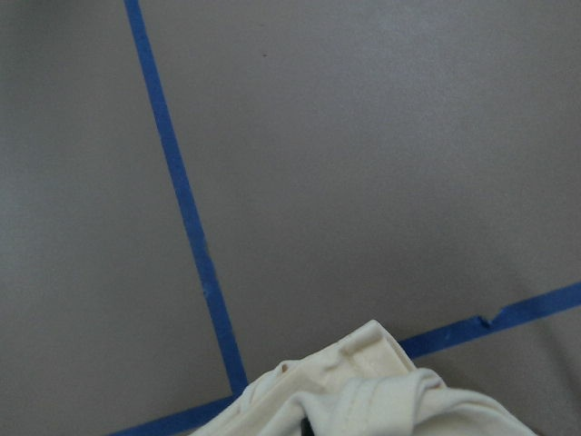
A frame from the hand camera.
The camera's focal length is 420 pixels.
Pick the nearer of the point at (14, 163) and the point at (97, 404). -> point at (97, 404)
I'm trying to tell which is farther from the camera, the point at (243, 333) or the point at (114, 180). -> point at (114, 180)
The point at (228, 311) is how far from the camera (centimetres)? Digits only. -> 23.1
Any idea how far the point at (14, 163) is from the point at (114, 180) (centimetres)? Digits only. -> 8.0
